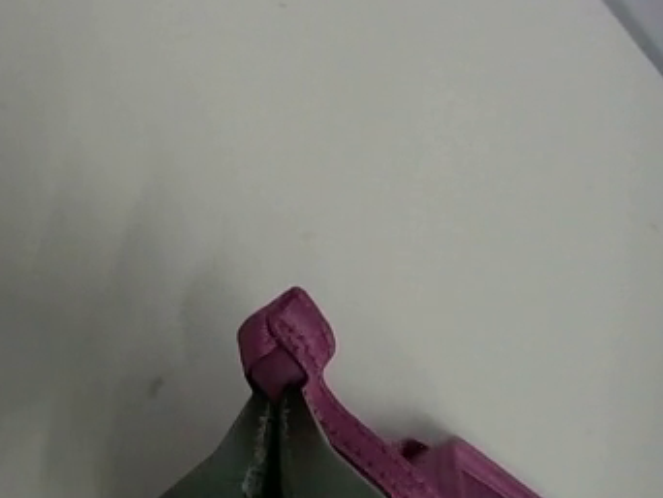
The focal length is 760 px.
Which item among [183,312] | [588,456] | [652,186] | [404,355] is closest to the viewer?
[183,312]

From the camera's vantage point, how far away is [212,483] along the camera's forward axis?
0.316ft

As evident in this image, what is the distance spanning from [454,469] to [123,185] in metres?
0.13

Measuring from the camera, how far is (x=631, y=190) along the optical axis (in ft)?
1.08

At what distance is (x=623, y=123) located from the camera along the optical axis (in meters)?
0.33

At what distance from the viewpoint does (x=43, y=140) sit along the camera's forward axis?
148mm

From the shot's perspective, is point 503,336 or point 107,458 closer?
point 107,458

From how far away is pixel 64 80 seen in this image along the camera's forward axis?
15.3 centimetres

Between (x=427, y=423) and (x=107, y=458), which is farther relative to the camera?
(x=427, y=423)

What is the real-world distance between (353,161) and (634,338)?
0.580 ft

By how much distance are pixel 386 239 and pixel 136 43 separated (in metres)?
0.09

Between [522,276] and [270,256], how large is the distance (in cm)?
11.4

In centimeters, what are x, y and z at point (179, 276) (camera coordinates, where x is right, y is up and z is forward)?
(-3.4, -0.6, 16.8)

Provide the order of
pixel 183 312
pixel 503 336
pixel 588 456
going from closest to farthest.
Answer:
pixel 183 312
pixel 503 336
pixel 588 456

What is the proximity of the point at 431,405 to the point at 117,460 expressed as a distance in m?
0.10

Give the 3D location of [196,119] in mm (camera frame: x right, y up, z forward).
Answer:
(-31, 30, 175)

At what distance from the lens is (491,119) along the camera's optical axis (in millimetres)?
260

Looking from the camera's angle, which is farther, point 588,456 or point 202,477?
point 588,456

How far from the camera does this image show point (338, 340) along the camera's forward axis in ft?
0.66

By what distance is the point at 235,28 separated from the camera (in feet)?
0.61

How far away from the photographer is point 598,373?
29.9 cm

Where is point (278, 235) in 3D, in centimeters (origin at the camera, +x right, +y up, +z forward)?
(-1.3, 0.3, 18.9)

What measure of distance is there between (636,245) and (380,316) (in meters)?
0.17
